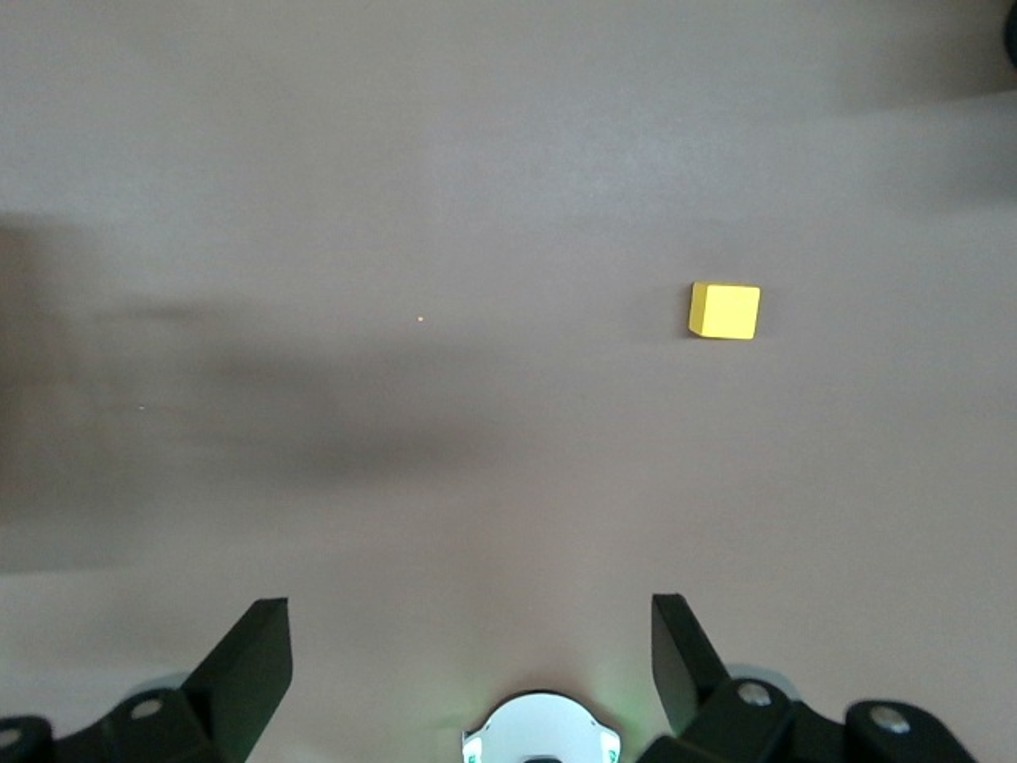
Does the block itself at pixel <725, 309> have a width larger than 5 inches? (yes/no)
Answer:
No.
